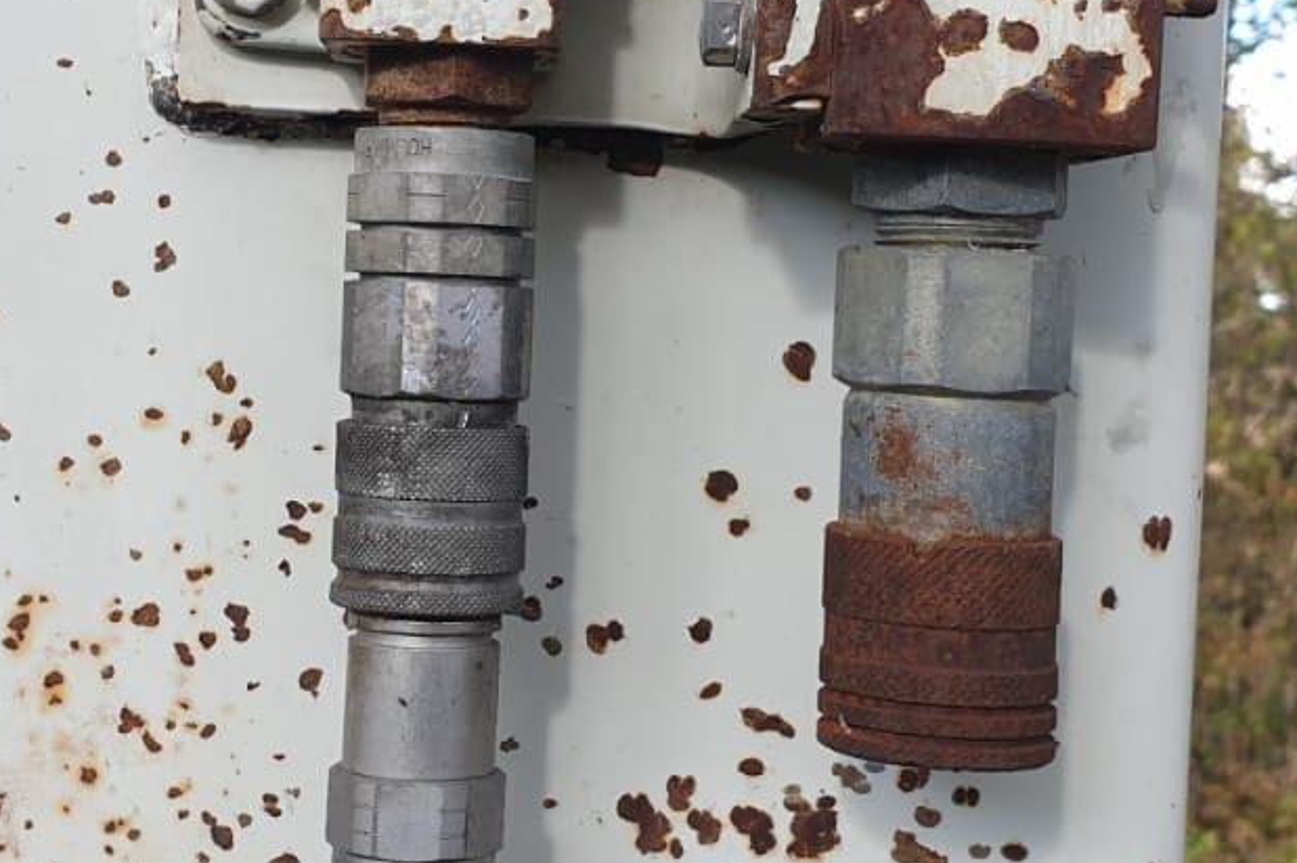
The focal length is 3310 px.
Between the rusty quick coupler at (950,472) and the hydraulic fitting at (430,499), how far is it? 9.5 cm.
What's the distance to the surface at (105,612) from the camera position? 65.3 cm.
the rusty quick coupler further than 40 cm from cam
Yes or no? Yes.
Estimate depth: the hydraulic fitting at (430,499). 59.9 cm.
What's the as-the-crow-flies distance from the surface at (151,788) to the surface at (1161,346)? 21.8 cm.
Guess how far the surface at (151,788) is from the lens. 65.3 cm.
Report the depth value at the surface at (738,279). 65.4 cm.
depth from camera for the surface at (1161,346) 65.6 cm.
